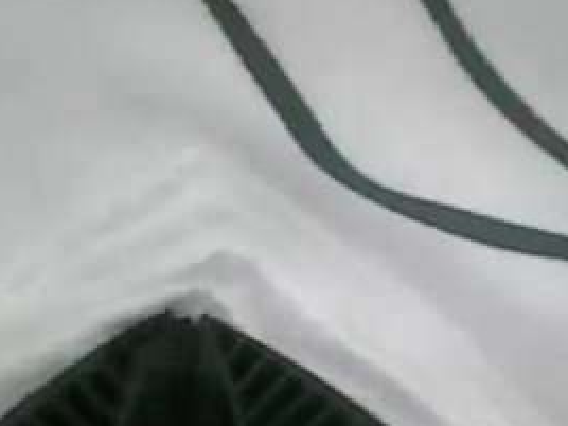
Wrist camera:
> How far back from the lens is pixel column 541, row 244?
Along the camera's viewing axis, pixel column 541, row 244 is 0.123 meters out.
> does pixel column 473, row 160 sit further than 0.09 meters away from the lens
yes
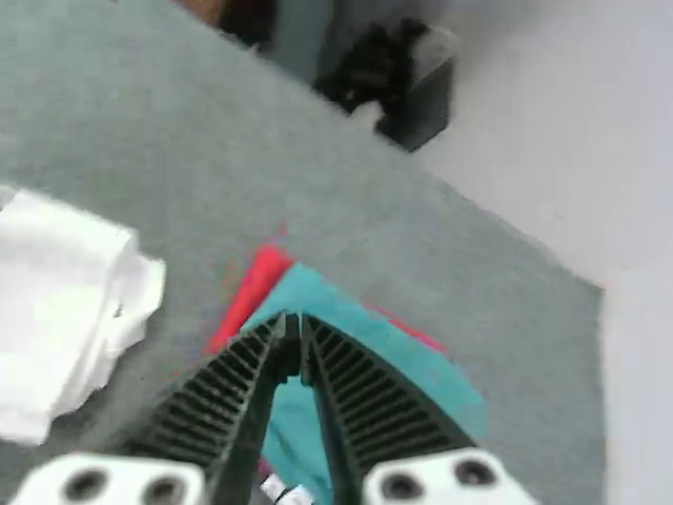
> How far back from the lens is pixel column 42, row 311?
Along the camera's viewing axis, pixel column 42, row 311 is 0.283 meters out.
> does pixel column 519, row 406 sit further than 0.7 meters away from the lens
no
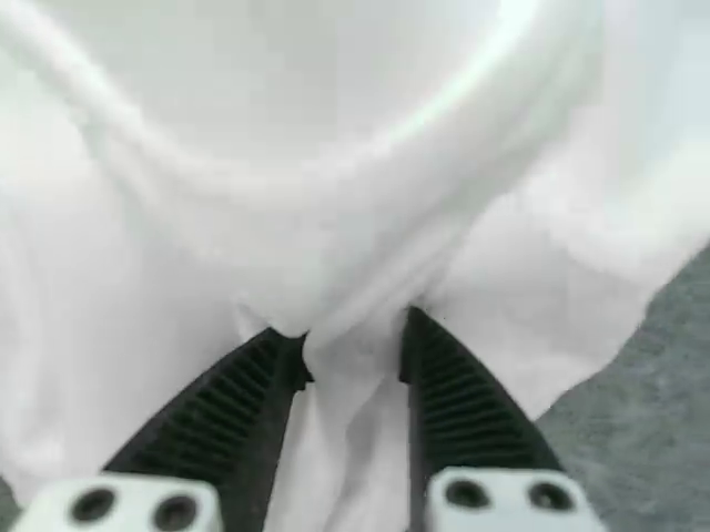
> How far back from the lens is pixel column 608, row 493?
Along the camera's viewing axis, pixel column 608, row 493 is 0.150 meters out.
> does pixel column 338, row 367 sit further than 0.08 meters away from the lens
yes
